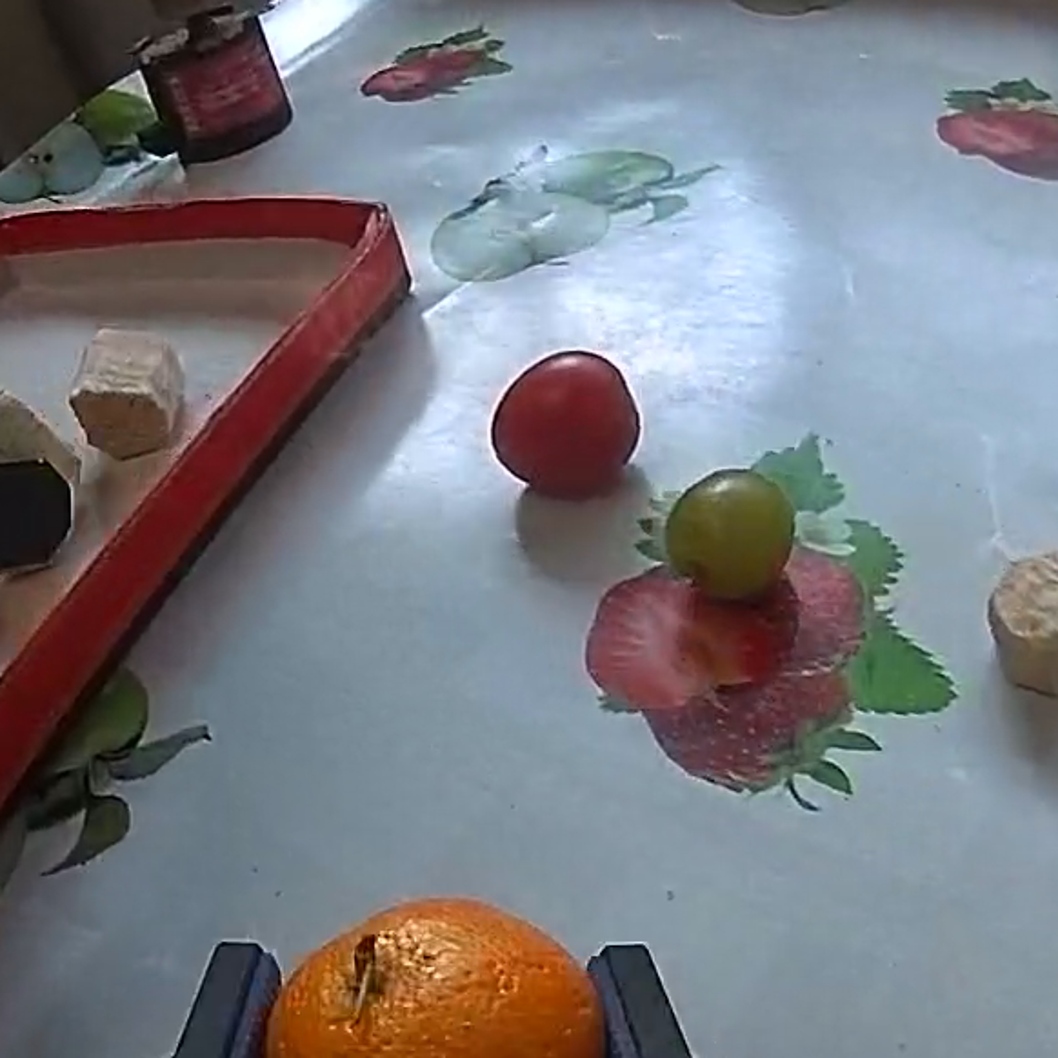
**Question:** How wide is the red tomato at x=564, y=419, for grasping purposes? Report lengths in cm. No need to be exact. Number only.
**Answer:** 3

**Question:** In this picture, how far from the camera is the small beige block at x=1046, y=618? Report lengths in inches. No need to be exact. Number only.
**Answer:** 7

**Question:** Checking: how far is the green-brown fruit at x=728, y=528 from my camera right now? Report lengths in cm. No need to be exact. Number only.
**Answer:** 21

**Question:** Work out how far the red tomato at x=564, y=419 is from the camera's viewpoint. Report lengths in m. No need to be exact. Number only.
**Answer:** 0.24

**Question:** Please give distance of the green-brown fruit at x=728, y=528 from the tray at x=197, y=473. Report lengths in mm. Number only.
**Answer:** 126

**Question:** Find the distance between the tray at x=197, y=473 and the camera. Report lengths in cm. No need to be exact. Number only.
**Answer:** 26

